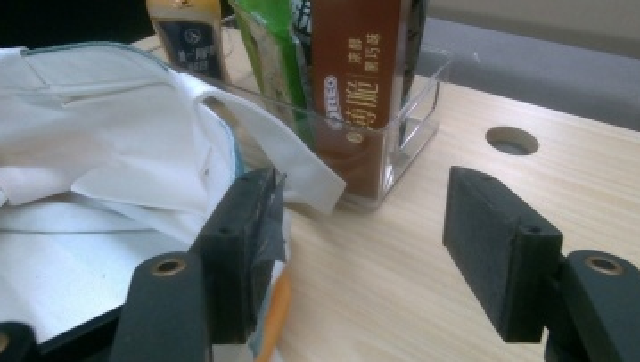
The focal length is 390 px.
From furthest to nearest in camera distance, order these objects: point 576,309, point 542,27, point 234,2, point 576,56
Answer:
point 576,56 → point 542,27 → point 234,2 → point 576,309

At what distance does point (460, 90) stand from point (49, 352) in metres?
0.463

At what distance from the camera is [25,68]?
25.2 cm

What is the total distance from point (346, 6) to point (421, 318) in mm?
192

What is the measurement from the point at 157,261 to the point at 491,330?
22.2cm

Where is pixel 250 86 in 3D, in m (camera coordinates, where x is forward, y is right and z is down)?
(0.468, -0.084, -0.115)

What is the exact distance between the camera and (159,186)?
0.304 meters

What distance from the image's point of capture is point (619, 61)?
193.0 centimetres

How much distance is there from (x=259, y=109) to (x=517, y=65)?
2.090 m

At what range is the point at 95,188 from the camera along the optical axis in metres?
0.297

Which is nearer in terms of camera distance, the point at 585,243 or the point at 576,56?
the point at 585,243

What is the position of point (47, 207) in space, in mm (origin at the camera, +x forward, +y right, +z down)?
(300, -210, 20)

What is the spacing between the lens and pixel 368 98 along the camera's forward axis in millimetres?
252

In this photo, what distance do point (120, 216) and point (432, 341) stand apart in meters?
0.238

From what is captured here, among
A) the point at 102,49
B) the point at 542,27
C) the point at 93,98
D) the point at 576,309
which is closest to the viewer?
the point at 576,309

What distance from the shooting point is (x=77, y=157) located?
31.7 cm

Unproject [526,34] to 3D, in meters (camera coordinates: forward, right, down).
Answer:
(1.357, 0.744, -0.526)

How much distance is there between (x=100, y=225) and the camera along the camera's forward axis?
29.2 cm

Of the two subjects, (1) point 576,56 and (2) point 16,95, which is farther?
(1) point 576,56

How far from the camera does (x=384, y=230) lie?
0.956 feet

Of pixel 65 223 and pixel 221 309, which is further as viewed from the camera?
pixel 65 223

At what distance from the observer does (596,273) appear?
63mm

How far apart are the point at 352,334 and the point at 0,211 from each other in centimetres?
27.7
